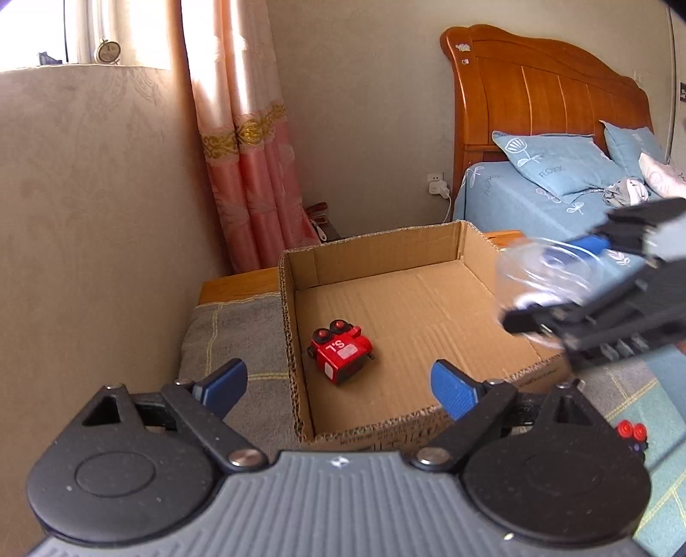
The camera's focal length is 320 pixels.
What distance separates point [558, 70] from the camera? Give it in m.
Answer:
0.998 metres
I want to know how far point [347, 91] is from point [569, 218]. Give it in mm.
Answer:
939 millimetres
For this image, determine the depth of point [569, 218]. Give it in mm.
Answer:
772 millimetres
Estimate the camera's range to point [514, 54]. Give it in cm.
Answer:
96.2 centimetres
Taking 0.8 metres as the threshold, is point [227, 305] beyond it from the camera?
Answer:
No
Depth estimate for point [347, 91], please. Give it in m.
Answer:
1.104 metres
